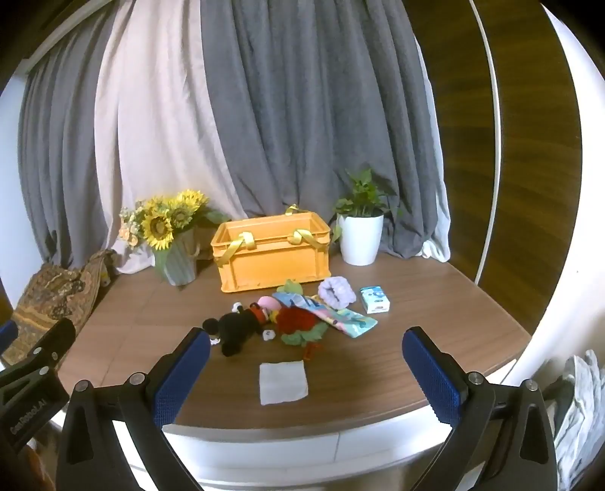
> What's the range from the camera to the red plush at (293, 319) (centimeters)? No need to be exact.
around 41 cm
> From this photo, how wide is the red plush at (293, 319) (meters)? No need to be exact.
around 0.04 m
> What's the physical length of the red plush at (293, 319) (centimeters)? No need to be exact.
around 8 cm
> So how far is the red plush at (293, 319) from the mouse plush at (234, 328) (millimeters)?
around 113 mm
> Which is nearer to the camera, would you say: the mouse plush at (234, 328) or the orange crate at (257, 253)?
the mouse plush
